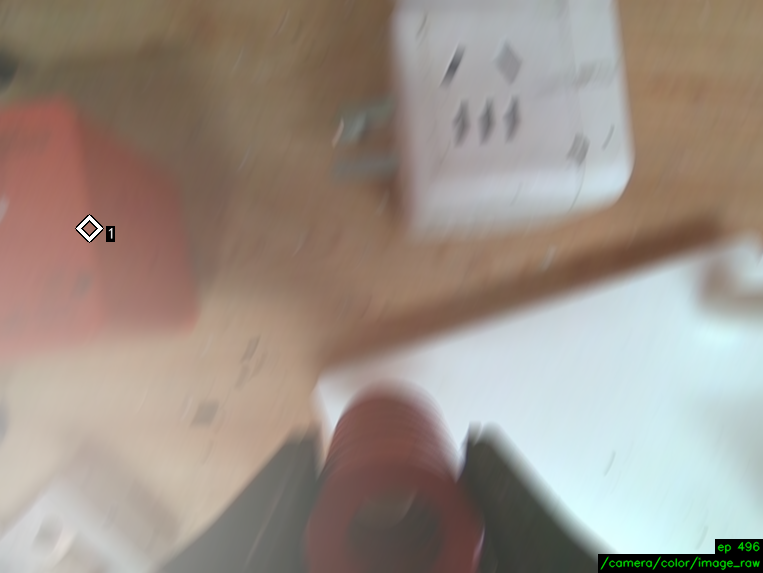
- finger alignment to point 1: Left by 7 cm, then up by 4 cm
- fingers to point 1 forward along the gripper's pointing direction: 3 cm
